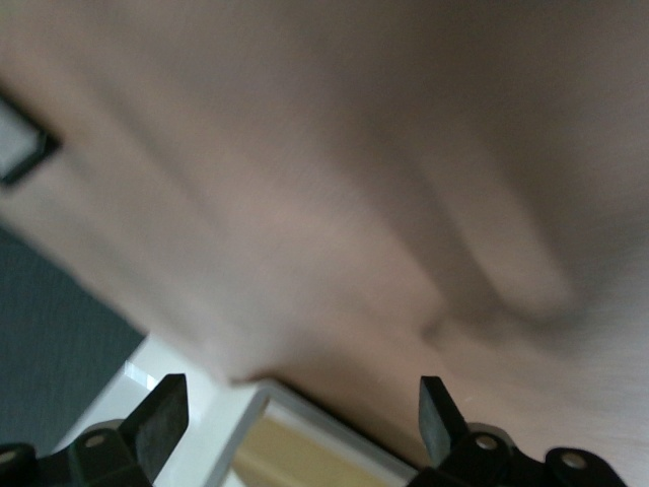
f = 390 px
**Question:** How far away does the spot at pixel [51, 48] sit from the point where this was shot?
A) 12 centimetres B) 8 centimetres
**Answer:** A) 12 centimetres

**Question:** Pick the nearer of the spot at pixel [62, 43] and the spot at pixel [346, 89].
A) the spot at pixel [62, 43] B) the spot at pixel [346, 89]
**Answer:** B) the spot at pixel [346, 89]

**Question:** how much further back is the spot at pixel [111, 213] compared to the spot at pixel [563, 412]
A) 9 centimetres B) 19 centimetres
**Answer:** A) 9 centimetres

**Question:** depth from camera for the spot at pixel [282, 205]
A) 7 centimetres B) 13 centimetres C) 4 centimetres D) 2 centimetres
**Answer:** B) 13 centimetres

